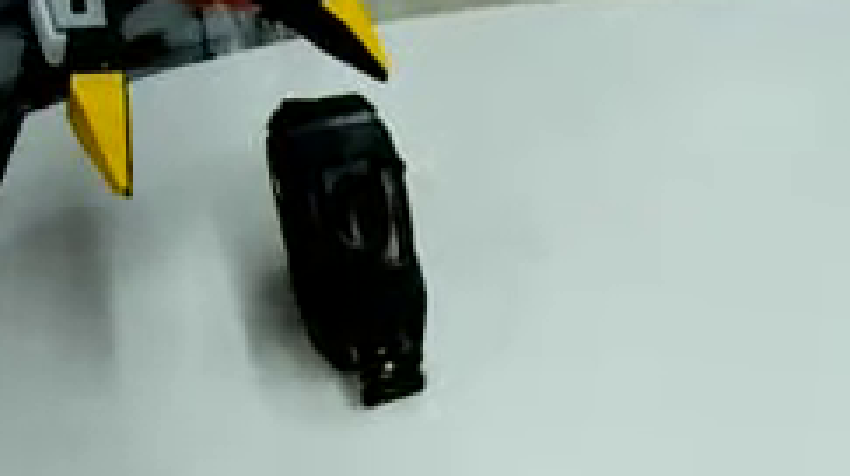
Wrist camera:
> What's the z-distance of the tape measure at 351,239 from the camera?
25.8 centimetres.
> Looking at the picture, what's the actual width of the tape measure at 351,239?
4.7 centimetres.
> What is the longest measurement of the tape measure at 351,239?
12.1 centimetres.
